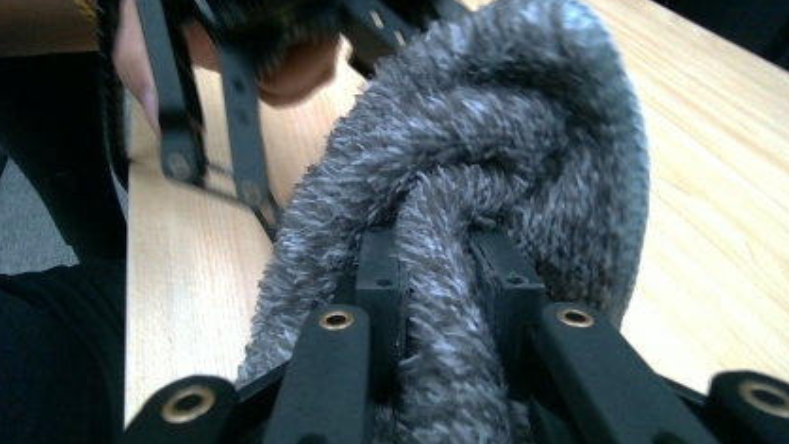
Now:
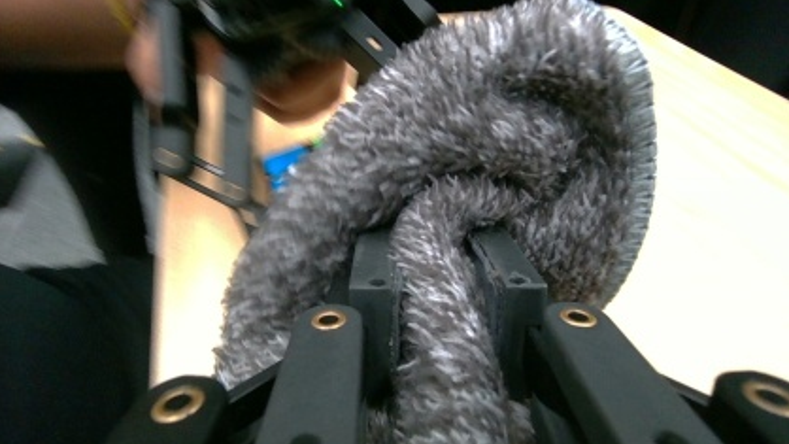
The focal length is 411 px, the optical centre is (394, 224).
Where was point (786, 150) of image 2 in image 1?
[775, 120]
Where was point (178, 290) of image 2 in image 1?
[145, 295]
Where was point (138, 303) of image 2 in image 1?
[108, 307]
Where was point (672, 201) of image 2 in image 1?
[663, 177]
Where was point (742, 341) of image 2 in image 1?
[736, 321]
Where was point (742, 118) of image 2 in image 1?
[731, 87]
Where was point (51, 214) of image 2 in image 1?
[24, 208]
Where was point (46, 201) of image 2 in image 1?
[17, 195]
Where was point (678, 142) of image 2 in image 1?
[667, 115]
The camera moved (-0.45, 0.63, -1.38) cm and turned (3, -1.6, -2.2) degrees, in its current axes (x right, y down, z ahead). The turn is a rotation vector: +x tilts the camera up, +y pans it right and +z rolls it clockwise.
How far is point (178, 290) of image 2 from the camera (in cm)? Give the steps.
In image 1: (145, 295)
Lens distortion: small
Without the rotation = (145, 295) rotated by (-3, 1.6, 2.2) degrees = (155, 307)
Parallax in x = 155 - 178 = -23 px
Pixels from centre = 155 - 394 = -239 px
Depth = (focal length * move right - pixels from centre * move ahead) / parallax = (411 * (-0.45) - (-239) * (-1.38)) / (-23) = (-184.95 - 329.82) / (-23) = -514.77 / (-23) = 22.4 cm
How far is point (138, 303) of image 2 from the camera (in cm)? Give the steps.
In image 1: (108, 307)
Lens distortion: small
Without the rotation = (108, 307) rotated by (-3, 1.6, 2.2) degrees = (118, 317)
Parallax in x = 118 - 138 = -20 px
Pixels from centre = 118 - 394 = -276 px
Depth = (focal length * move right - pixels from centre * move ahead) / parallax = (411 * (-0.45) - (-276) * (-1.38)) / (-20) = (-184.95 - 380.88) / (-20) = -565.83 / (-20) = 28.3 cm
